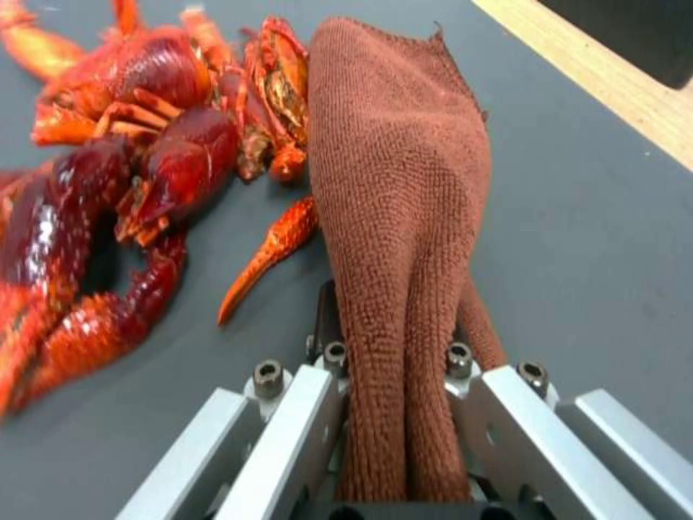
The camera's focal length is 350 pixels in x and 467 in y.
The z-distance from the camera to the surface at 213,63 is 157 millimeters.
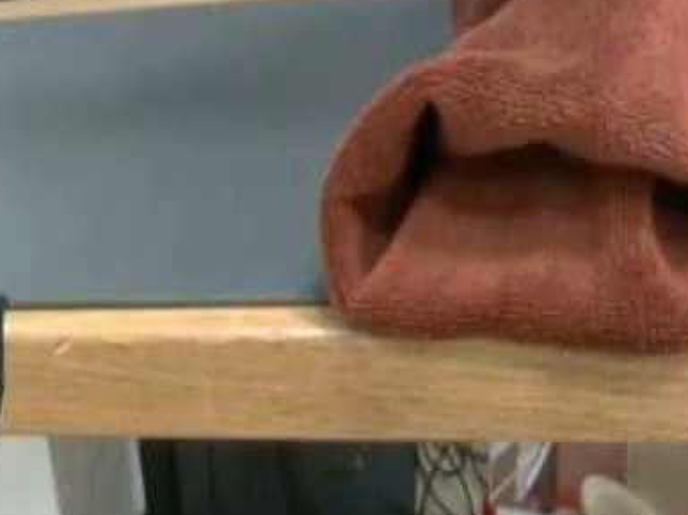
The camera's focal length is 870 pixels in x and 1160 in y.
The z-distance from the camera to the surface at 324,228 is 192 millimeters.
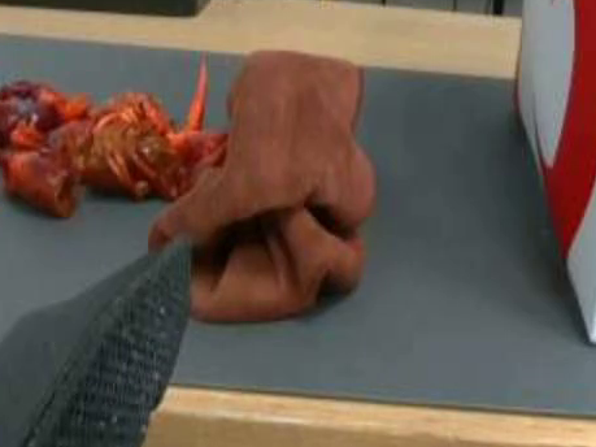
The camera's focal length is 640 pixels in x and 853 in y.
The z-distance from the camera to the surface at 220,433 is 241 millimeters.
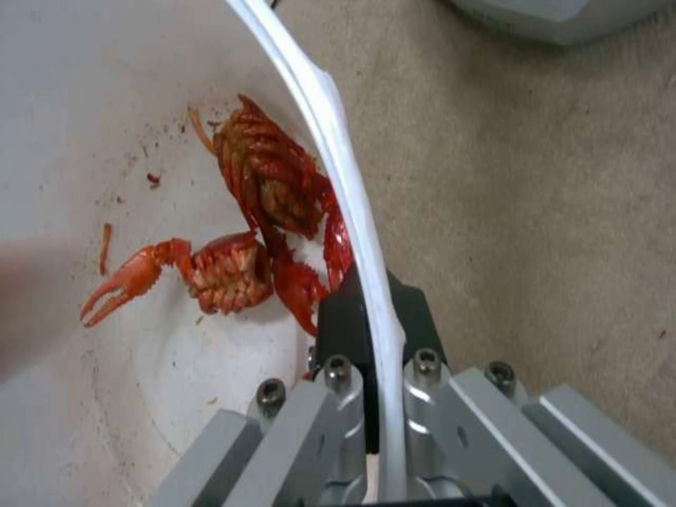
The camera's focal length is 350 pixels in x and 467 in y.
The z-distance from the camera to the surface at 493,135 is 647 millimeters.
